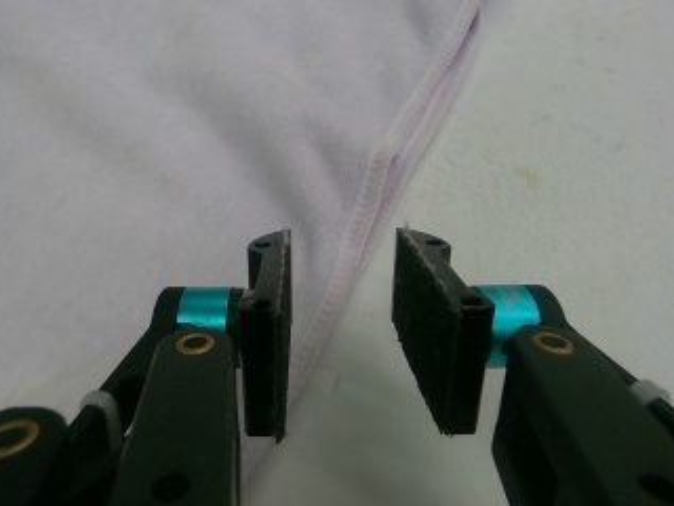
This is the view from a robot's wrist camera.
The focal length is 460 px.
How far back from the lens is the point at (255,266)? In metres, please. Around 0.089 metres.
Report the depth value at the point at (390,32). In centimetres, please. The point at (390,32) sits about 21.8 centimetres away.
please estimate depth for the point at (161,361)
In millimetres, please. Looks like 63 millimetres.
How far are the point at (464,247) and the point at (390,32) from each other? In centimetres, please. Looks like 12.5 centimetres.
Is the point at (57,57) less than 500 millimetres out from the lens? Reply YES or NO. YES
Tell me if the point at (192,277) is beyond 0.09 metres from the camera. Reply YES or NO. YES
